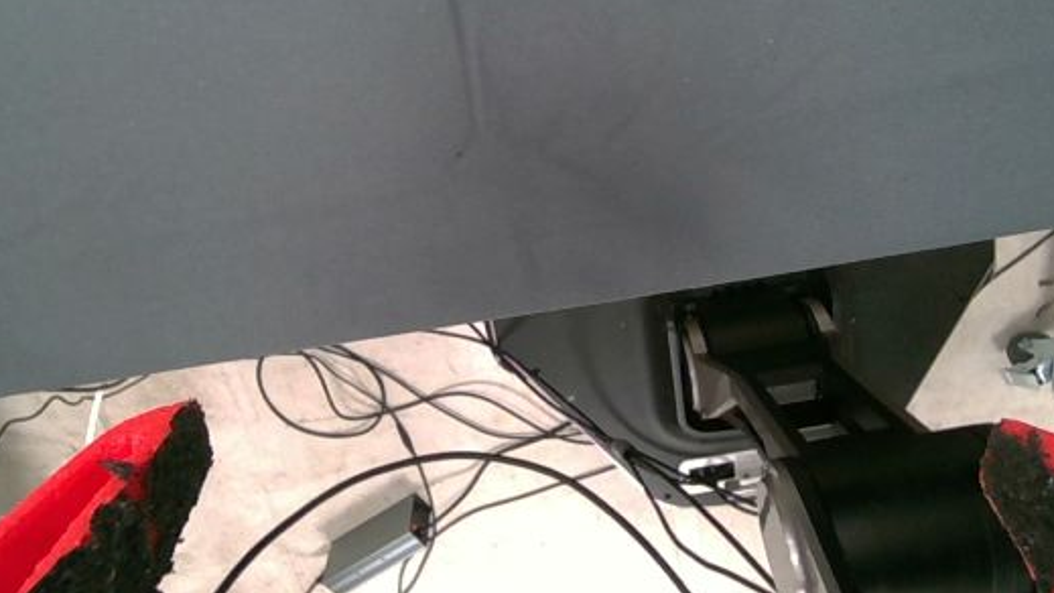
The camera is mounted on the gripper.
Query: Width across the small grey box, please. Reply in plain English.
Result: The small grey box: about 0.3 feet.
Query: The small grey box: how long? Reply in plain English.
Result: close to 0.9 feet
